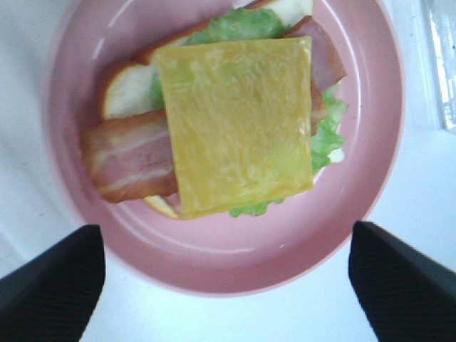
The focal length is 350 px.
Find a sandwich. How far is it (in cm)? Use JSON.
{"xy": [221, 117], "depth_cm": 16.9}
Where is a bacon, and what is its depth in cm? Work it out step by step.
Location: (127, 153)
Endpoints: (86, 165), (171, 151)
Span in the image = √((171 - 86)² + (165 - 151)²) = 86 px
True span ≈ 4.5 cm
Depth = focal length × true span / span in the image = 350 × 4.5 / 86 = 18.3 cm
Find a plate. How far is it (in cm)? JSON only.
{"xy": [221, 254], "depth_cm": 22.8}
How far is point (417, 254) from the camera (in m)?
0.10
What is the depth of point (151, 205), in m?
0.19
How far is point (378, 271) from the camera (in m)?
0.10
